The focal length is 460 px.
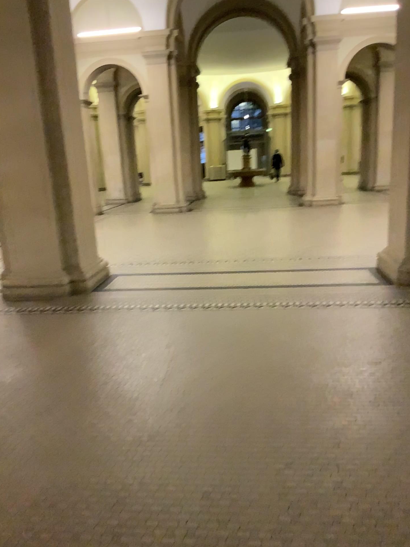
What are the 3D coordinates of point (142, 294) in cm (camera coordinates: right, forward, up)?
(-67, 487, -23)

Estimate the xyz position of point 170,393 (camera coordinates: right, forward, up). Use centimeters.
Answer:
(-21, 279, -73)

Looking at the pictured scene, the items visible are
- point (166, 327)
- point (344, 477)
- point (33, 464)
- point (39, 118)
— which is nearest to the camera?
point (344, 477)

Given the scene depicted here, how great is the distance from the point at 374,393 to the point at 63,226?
11.7ft

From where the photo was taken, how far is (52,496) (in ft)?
6.41

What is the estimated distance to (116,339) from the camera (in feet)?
12.1

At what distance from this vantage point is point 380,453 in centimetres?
213

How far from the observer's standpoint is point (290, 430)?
235cm

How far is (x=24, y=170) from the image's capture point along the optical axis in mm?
4727

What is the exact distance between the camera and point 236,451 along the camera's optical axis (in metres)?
2.20

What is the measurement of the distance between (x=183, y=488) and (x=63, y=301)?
3246 millimetres

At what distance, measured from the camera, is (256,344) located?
3.49 meters

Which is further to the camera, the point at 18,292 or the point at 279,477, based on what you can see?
the point at 18,292

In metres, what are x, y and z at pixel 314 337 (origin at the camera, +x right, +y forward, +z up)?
(0.85, 3.57, -0.50)

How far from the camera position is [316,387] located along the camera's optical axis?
2.79 m

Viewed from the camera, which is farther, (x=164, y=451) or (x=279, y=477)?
(x=164, y=451)

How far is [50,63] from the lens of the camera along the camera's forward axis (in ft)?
15.4

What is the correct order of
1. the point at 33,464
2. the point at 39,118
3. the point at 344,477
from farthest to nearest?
the point at 39,118, the point at 33,464, the point at 344,477

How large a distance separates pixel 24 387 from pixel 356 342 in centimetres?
237

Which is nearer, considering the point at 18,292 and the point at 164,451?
the point at 164,451

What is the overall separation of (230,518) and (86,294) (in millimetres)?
3554

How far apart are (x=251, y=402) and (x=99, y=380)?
102 centimetres

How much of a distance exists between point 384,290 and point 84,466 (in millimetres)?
3623
